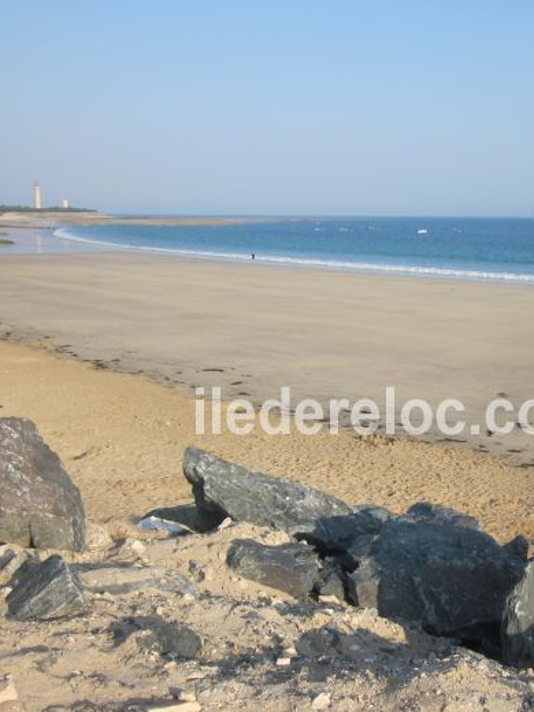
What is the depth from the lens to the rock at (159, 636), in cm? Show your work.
Opposite edges: (115, 628), (204, 647)
Real size parallel to the image plane ≈ 41.6 cm
Size in pixels = √((204 − 115)² + (647 − 628)²) = 91 px
Focal length ≈ 900 px
Distance from the camera = focal length × real size / size in pixels = 900 × 41.6 / 91 = 411.4 cm
